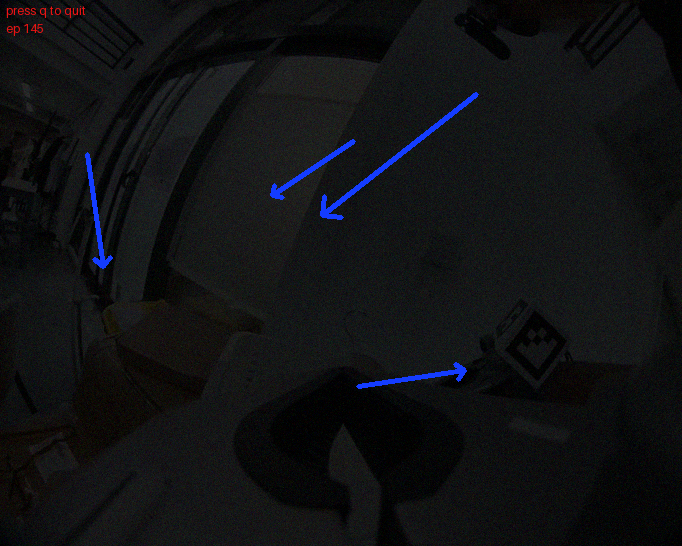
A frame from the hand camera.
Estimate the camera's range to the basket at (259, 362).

27.1 cm.

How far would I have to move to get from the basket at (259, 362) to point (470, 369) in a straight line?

31.8 cm.

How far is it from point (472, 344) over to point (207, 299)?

144.1 cm.

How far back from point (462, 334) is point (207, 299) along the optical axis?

68.0 cm.

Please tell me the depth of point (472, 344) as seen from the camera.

44.2 cm.

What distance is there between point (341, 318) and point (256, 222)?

71.7 cm.

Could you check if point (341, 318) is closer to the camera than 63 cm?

Yes.

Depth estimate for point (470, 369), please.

21.9 cm.

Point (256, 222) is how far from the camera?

91.6 cm.

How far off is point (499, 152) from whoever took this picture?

44.9 cm.

